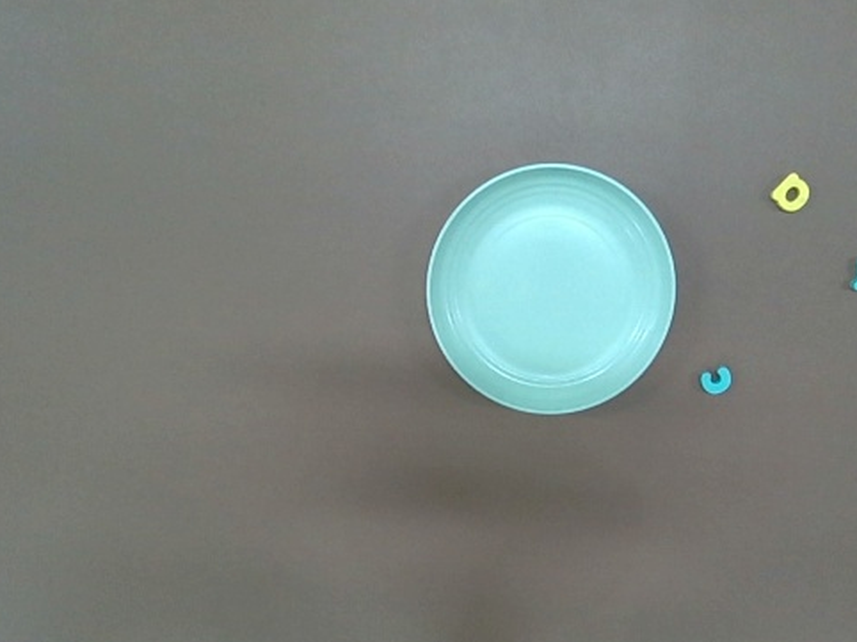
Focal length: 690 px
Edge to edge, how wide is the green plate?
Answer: Approximately 195 mm
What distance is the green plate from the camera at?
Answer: Approximately 562 mm
